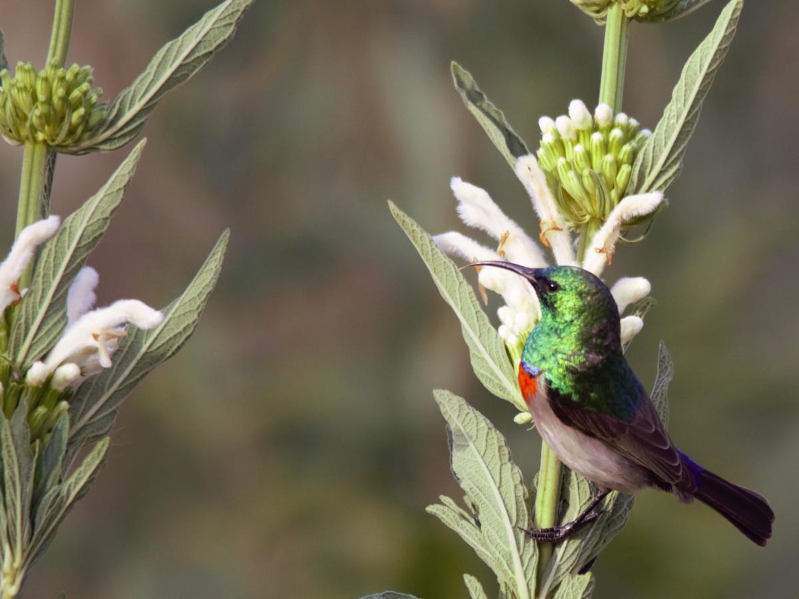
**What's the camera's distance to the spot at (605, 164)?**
approx. 50.5 cm

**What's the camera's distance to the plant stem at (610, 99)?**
approx. 49.8 cm

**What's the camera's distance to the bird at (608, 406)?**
approx. 51.6 cm

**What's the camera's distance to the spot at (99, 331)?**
approx. 49.4 cm

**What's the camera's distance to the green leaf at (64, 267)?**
approx. 47.3 cm

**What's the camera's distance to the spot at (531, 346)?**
approx. 50.6 cm

